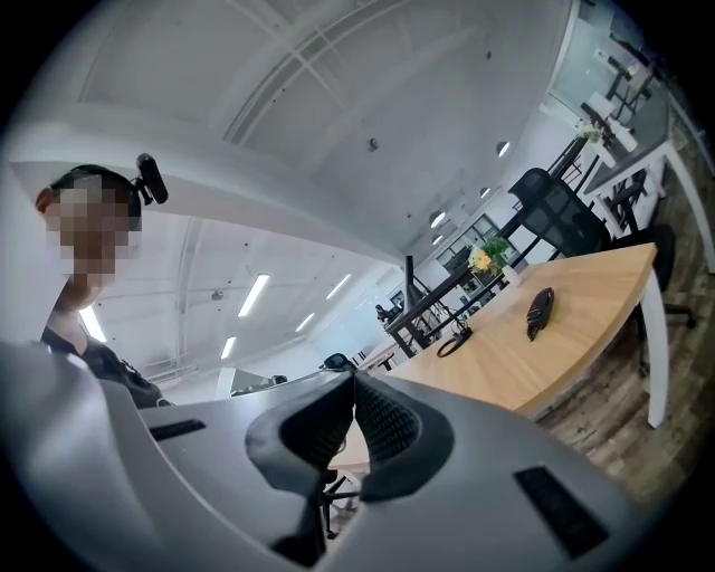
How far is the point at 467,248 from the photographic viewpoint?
568.3 centimetres

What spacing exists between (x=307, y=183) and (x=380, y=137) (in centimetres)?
150.4

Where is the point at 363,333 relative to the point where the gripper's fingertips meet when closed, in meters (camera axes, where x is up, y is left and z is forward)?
(-1.457, -0.222, 5.398)

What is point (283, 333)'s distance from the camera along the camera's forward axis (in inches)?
223.90

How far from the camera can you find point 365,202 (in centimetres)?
329.0

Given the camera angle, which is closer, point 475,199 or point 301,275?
point 301,275

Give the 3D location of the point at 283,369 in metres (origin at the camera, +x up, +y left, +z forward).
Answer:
(-2.817, 2.565, 5.271)

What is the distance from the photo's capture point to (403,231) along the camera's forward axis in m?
4.96

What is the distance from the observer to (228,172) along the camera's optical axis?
850 millimetres

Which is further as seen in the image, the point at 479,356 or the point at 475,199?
the point at 475,199

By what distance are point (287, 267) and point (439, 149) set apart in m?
4.61

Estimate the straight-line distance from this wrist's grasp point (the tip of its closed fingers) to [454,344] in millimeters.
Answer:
822

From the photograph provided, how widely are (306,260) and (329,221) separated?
240.1 centimetres

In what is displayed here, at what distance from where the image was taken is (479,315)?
795 mm

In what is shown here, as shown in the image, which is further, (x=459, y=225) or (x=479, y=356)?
(x=459, y=225)

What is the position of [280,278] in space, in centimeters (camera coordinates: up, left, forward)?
(22.7, 184.1, 387.8)

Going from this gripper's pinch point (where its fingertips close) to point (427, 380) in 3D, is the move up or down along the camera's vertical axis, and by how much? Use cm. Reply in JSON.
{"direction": "down", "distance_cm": 33.8}

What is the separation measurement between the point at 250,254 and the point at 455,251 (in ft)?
21.32

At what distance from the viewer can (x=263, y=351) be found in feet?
17.38

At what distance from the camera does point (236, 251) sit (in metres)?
2.59

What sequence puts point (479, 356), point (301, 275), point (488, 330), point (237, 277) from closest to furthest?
point (479, 356) < point (488, 330) < point (237, 277) < point (301, 275)

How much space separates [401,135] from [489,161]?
405.9 centimetres

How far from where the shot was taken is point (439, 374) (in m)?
0.60

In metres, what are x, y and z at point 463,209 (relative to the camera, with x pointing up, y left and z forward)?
(3.074, -4.130, 5.619)

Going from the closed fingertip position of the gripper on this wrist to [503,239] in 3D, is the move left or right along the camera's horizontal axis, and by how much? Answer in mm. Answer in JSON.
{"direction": "right", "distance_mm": 708}

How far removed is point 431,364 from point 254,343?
5901 millimetres

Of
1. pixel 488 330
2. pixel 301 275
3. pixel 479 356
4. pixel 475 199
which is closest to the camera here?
pixel 479 356
